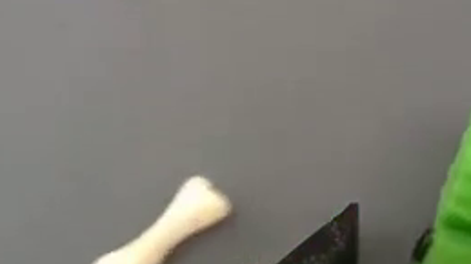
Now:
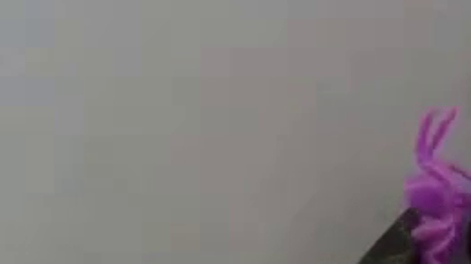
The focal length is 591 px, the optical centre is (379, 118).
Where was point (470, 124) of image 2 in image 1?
out of view
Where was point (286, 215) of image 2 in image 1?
out of view
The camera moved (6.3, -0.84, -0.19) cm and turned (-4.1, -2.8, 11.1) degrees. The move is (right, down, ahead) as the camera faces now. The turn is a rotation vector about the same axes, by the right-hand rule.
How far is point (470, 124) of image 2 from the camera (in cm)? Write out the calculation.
In image 1: out of view, so can't triangulate
Estimated depth ≈ 10.0 cm
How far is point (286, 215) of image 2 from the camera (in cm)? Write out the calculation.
In image 1: out of view, so can't triangulate
Estimated depth ≈ 9.8 cm
